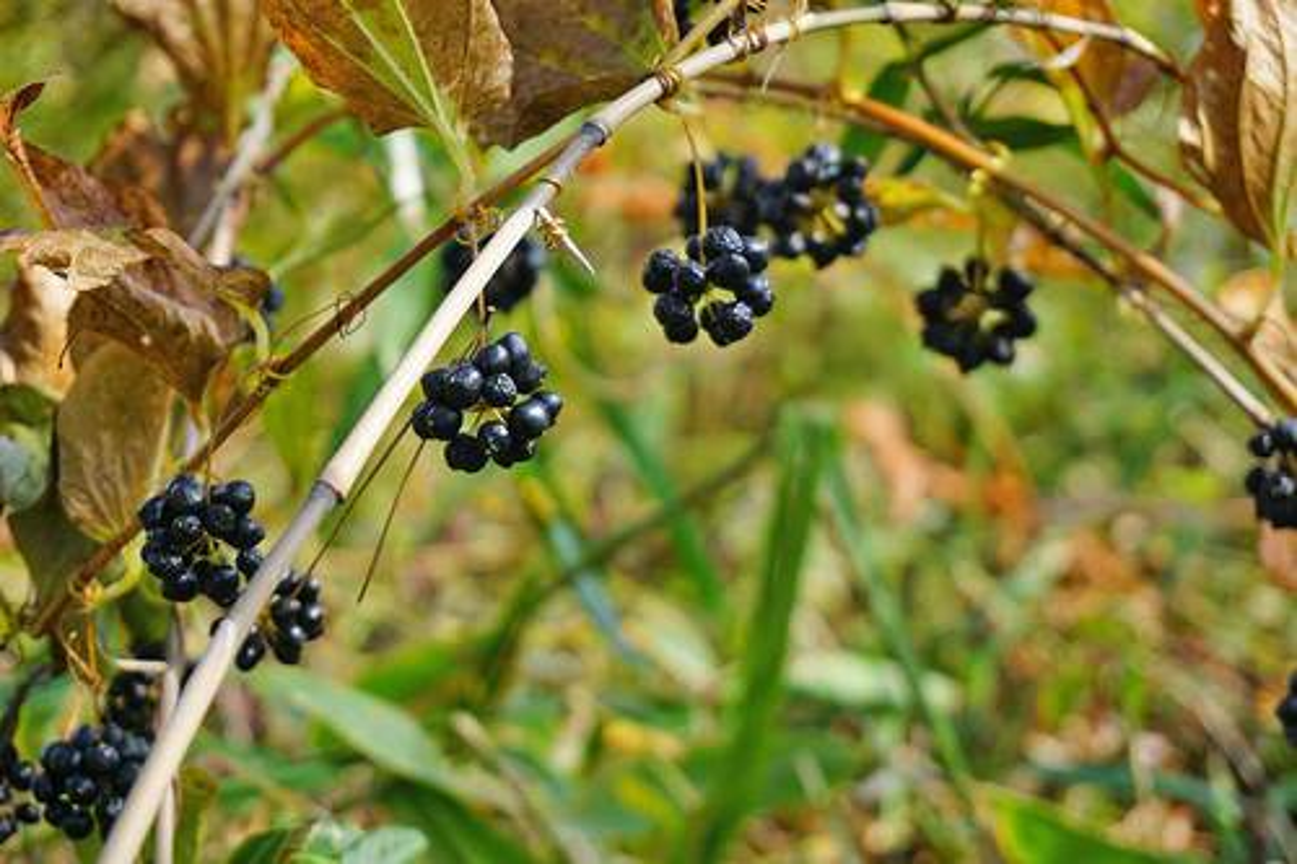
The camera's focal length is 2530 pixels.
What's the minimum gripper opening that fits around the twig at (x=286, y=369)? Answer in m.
0.004 m
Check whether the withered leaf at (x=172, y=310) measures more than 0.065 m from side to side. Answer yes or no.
no
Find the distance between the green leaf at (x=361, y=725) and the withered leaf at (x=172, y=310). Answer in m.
0.226 m
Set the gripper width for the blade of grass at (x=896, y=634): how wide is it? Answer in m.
0.009 m
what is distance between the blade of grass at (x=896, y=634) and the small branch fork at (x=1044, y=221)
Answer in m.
0.245 m
